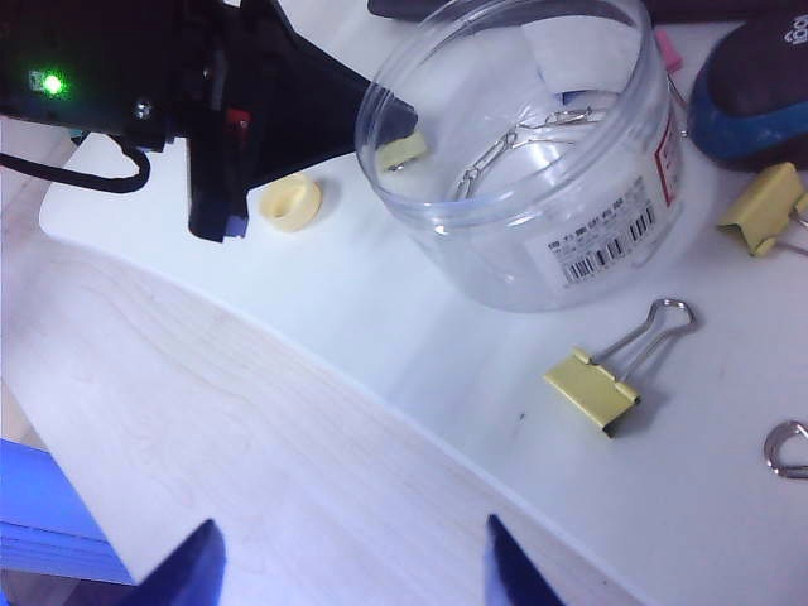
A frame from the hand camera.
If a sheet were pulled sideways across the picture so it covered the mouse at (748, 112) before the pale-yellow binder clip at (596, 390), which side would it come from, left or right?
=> right
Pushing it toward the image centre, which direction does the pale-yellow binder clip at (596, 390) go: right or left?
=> left
